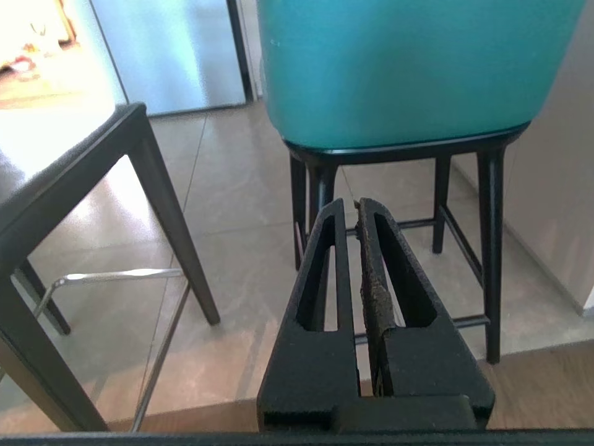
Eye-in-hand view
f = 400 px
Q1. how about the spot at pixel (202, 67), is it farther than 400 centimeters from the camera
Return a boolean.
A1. false

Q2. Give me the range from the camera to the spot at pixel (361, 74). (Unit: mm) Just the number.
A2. 442

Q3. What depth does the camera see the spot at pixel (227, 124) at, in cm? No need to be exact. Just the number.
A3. 203

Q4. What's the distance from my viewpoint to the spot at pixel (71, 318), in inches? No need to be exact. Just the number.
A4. 43

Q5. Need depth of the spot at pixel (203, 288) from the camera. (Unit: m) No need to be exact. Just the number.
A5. 0.94

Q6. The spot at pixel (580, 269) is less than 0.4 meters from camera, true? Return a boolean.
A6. false

